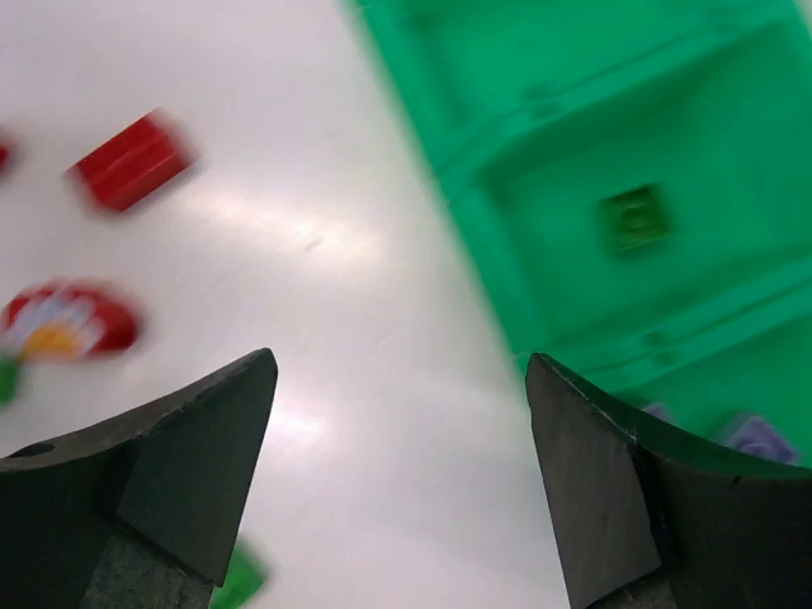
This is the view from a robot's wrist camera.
Considering only horizontal position, should the green lego located at (246, 576) be moved right or left to be centred in the frame? Answer: Right.
If the camera stays put, does the purple lego located at (751, 437) need to go right or left to end up horizontally centred? Answer: Left.
Which way in the image, up or down, should the robot move the purple lego located at (751, 437) to put it at the green lego located at (246, 576)? Answer: Down.
